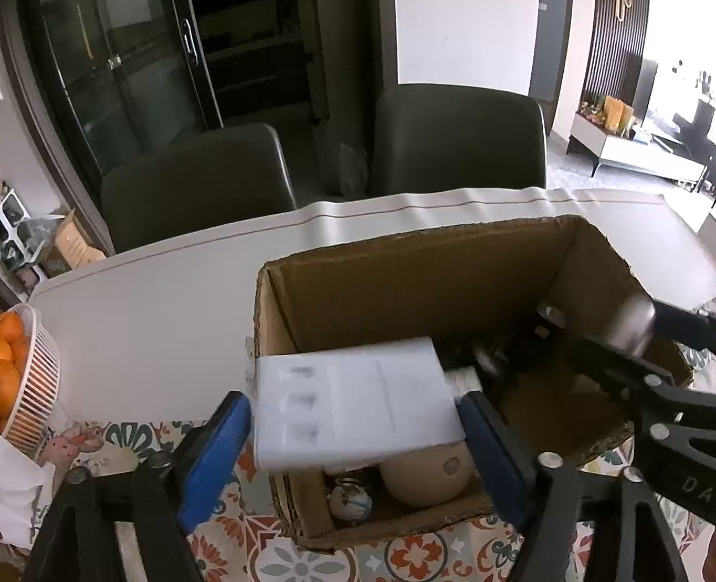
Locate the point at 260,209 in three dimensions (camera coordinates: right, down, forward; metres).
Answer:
(-0.154, -0.132, 0.488)

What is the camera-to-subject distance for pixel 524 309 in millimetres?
270

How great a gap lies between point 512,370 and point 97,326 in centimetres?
52.2

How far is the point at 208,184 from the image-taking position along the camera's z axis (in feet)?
1.513

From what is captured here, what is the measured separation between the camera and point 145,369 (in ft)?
1.010

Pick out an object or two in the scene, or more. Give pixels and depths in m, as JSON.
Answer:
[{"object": "table", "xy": [148, 290], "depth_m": 0.386}]

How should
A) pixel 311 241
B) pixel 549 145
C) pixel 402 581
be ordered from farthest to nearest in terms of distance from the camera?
pixel 549 145 → pixel 311 241 → pixel 402 581

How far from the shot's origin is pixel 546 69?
2.359 metres

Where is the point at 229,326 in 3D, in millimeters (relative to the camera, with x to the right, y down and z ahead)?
(-144, 39, 339)

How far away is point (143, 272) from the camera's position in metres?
0.411

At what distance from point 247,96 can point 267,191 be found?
276.5cm

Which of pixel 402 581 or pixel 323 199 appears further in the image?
pixel 323 199

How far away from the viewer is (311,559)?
18.9cm

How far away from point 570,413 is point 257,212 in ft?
1.634

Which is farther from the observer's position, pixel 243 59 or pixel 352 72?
pixel 243 59

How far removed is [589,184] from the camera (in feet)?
5.978

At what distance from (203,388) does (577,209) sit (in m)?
0.604

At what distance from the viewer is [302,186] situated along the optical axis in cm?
176.6
